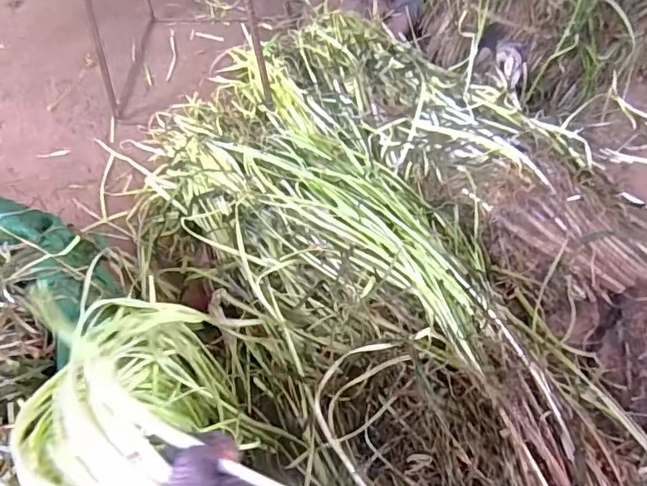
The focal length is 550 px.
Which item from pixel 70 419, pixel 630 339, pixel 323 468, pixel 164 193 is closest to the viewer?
pixel 70 419

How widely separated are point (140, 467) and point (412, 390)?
0.356 meters

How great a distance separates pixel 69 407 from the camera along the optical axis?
1.113 feet

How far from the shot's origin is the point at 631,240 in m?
0.769

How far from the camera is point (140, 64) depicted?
107.8 centimetres

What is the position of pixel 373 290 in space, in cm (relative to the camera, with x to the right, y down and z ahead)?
(5.9, 5.6, 65.7)

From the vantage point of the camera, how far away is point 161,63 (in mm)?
1079

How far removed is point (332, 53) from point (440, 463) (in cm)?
68.0

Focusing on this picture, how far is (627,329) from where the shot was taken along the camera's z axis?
748mm

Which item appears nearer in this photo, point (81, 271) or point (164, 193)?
point (81, 271)

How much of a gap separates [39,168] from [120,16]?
416mm

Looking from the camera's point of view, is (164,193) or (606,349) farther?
(164,193)

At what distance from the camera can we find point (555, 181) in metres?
0.805

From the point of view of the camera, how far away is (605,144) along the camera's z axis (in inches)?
36.54

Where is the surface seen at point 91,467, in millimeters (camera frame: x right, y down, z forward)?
(-131, 126, 301)

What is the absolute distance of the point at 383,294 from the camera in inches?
25.69

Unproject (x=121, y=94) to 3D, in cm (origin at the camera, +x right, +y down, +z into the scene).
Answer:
(-38.5, -28.1, 102.4)

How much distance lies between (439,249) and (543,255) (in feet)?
0.541

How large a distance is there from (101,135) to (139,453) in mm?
800

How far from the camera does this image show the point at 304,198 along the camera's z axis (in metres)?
0.747

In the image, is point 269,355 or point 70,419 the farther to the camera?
point 269,355

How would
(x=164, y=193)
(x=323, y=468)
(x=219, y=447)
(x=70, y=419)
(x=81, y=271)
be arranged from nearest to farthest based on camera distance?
1. (x=219, y=447)
2. (x=70, y=419)
3. (x=81, y=271)
4. (x=323, y=468)
5. (x=164, y=193)

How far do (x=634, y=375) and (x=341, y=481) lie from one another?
403 mm
